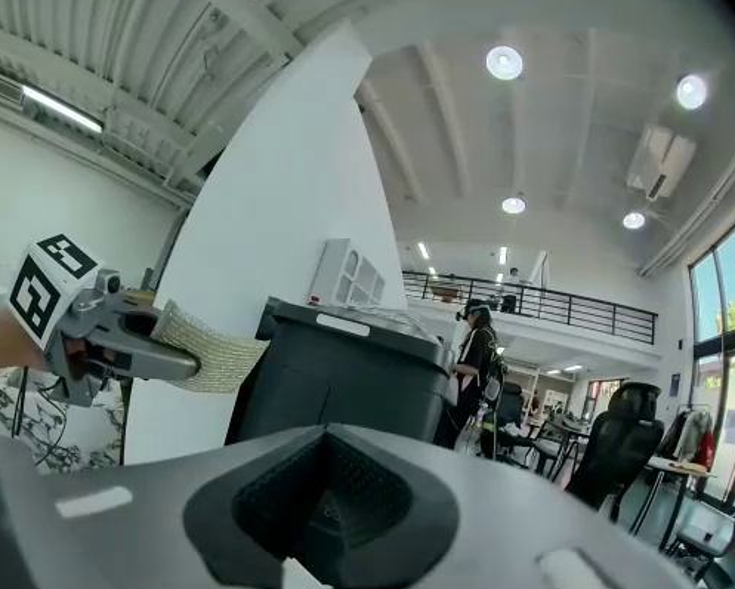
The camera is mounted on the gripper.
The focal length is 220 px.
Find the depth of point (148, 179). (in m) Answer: Point (148, 179) sits about 1.897 meters away.
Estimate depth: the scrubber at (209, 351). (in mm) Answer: Around 176 millimeters.
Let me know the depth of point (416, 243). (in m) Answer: It's about 6.097 meters away.
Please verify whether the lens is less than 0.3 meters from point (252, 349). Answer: Yep
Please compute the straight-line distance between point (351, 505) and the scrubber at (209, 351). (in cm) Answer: Approximately 18.3 centimeters.
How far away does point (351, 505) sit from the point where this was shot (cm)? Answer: 7.5 centimeters or so.
